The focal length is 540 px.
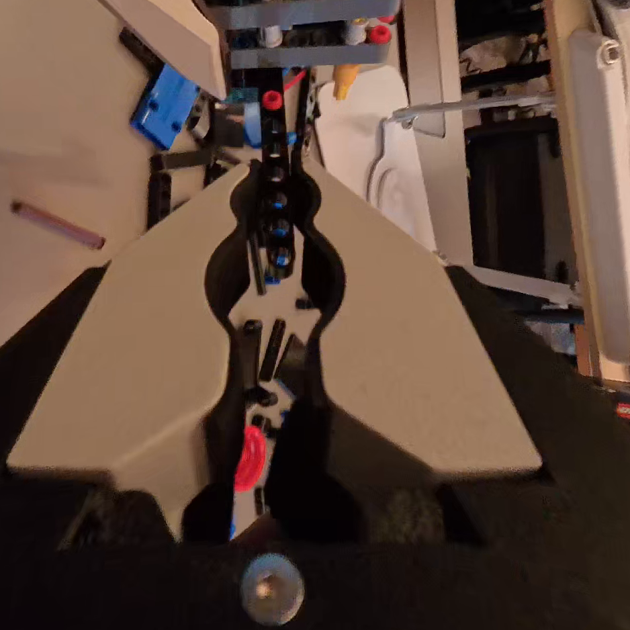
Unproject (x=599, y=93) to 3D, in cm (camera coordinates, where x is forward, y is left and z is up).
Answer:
(29.7, -15.9, 12.7)

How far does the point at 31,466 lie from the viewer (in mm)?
66

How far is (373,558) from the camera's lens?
0.189ft

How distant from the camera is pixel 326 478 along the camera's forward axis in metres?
0.31

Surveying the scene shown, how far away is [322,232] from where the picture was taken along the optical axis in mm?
103

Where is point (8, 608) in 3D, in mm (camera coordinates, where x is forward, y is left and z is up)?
(52, 28, -25)

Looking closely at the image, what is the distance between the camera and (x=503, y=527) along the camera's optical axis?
0.07 meters

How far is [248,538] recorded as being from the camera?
1.030 ft

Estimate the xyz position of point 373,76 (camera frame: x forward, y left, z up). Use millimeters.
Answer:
(431, -48, 204)

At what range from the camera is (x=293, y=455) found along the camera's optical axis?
12.96 inches

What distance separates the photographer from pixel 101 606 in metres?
0.05

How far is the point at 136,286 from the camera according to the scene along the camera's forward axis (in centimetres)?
8.8
